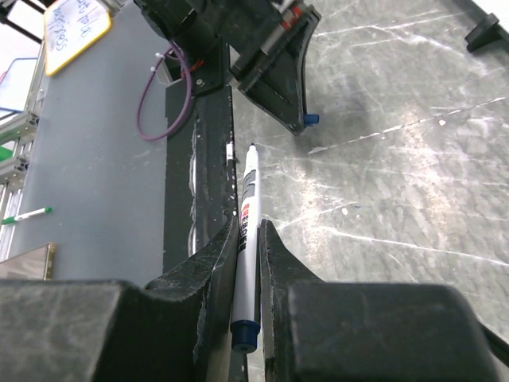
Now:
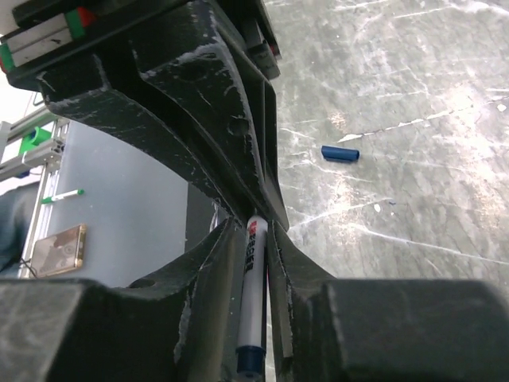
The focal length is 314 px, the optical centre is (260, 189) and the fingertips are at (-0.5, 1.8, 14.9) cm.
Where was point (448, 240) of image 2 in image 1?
[406, 236]
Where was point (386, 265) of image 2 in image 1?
[355, 262]
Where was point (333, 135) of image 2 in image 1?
[303, 148]
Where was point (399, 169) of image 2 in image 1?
[362, 176]
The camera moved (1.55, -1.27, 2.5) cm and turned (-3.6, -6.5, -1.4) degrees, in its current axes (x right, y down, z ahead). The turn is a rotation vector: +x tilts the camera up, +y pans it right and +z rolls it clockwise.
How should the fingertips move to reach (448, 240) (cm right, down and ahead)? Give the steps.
Same point in image 1: (406, 236)
Lens distortion: small
With the camera's turn undone = (406, 236) rotated by (3.6, 6.5, 1.4) degrees = (449, 222)
Disparity in y = 222 − 240 = -18 px
Pixels from centre = 222 − 189 = 33 px
Depth = (focal length × move down − pixels from centre × move ahead) / disparity = (314 × (-1.27) − 33 × 2.5) / (-18) = (-398.78 − 82.5) / (-18) = -481.28 / (-18) = 26.7 cm
Right of the camera ≈ 16.2 cm
Down from the camera ≈ 4.4 cm
Offset = (right, down, depth) − fingertips = (16.2, 4.4, 26.7) − (-0.5, 1.8, 14.9) = (16.7, 2.6, 11.8) cm
Between the fingers? no
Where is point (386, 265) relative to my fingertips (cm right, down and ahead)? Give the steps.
Same point in image 1: (355, 262)
Lens distortion: small
With the camera's turn undone = (355, 262) rotated by (3.6, 6.5, 1.4) degrees = (392, 247)
Disparity in y = 247 − 265 = -18 px
Pixels from centre = 247 − 189 = 58 px
Depth = (focal length × move down − pixels from centre × move ahead) / disparity = (314 × (-1.27) − 58 × 2.5) / (-18) = (-398.78 − 145) / (-18) = -543.78 / (-18) = 30.2 cm
Right of the camera = (x − centre x) × depth / focal length = (386 − 260) × 30.2 / 314 = 12.1 cm
Down from the camera = (y − centre y) × depth / focal length = (265 − 189) × 30.2 / 314 = 7.3 cm
Offset = (right, down, depth) − fingertips = (12.1, 7.3, 30.2) − (-0.5, 1.8, 14.9) = (12.6, 5.5, 15.3) cm
Between the fingers? no
